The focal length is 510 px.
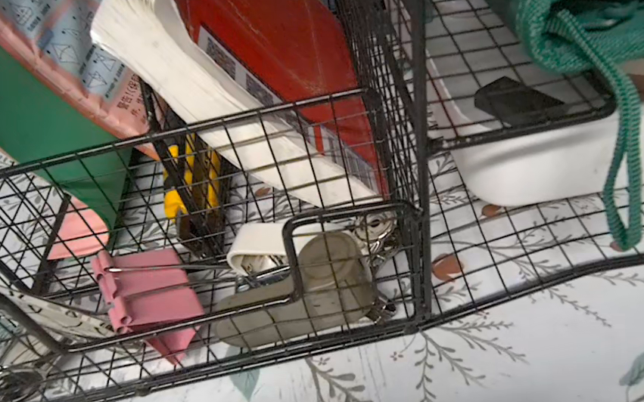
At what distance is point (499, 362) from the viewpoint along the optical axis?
19.4 centimetres

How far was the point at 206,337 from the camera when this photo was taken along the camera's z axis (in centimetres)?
22.7

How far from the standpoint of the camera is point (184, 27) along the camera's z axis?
0.634 ft

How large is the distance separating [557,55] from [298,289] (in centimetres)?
11.9

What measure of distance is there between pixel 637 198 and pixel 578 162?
0.065 meters

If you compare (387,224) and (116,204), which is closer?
(387,224)

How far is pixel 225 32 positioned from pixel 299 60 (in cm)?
5.9

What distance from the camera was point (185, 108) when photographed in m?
0.209

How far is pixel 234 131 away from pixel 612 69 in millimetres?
140

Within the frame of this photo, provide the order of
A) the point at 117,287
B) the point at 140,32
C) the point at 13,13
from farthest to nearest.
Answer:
the point at 13,13 > the point at 117,287 > the point at 140,32

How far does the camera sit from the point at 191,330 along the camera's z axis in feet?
0.704

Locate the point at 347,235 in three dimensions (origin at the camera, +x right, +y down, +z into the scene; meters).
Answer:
(0.011, 0.014, 0.207)

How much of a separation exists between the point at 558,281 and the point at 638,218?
6.0cm

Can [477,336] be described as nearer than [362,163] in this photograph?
Yes

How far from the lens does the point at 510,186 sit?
0.756 ft

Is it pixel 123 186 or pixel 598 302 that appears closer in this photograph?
pixel 598 302

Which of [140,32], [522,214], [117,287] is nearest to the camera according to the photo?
[140,32]

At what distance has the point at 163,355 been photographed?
21.3cm

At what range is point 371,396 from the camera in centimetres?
19.7

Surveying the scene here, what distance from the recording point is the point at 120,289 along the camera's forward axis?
21.7 cm

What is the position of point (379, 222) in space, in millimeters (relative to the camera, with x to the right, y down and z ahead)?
(27, 10, 234)

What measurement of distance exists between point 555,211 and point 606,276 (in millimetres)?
41

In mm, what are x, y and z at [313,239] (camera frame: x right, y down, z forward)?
(-2, 15, 212)
